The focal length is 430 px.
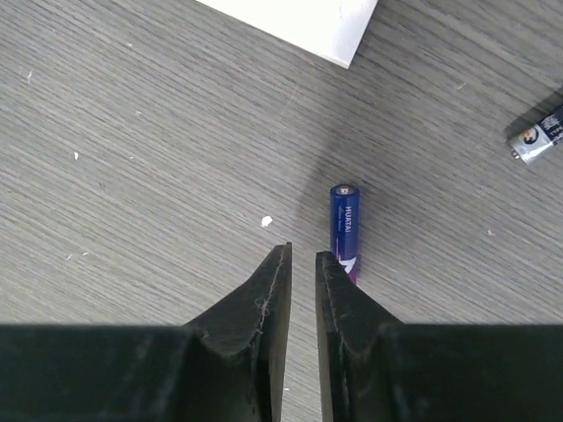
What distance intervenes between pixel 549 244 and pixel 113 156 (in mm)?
165

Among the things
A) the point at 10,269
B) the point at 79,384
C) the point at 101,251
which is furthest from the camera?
the point at 10,269

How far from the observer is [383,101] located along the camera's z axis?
0.134m

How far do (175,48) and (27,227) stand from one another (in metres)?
0.118

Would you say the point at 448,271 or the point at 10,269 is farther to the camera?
the point at 10,269

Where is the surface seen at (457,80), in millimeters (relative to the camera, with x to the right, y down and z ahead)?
(53, -40, 125)

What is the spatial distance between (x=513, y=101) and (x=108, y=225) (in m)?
0.163

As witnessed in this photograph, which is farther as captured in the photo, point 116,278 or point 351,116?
point 116,278

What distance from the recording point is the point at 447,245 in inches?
6.00

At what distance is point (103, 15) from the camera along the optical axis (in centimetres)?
14.4

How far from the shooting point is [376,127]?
139 millimetres

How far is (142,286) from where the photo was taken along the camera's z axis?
202 mm

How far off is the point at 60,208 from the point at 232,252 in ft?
0.258

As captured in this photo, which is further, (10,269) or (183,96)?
(10,269)

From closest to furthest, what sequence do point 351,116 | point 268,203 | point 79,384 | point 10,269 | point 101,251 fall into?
1. point 79,384
2. point 351,116
3. point 268,203
4. point 101,251
5. point 10,269

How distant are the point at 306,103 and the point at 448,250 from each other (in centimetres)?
7.4

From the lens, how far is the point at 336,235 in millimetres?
156

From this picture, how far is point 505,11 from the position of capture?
11.3 cm

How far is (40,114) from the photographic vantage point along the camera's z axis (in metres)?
0.170

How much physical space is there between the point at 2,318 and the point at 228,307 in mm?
206

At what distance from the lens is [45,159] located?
0.591ft

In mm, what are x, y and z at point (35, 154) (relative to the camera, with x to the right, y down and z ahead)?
(-101, -23, 180)

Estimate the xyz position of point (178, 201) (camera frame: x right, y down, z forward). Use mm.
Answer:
(-41, -4, 173)
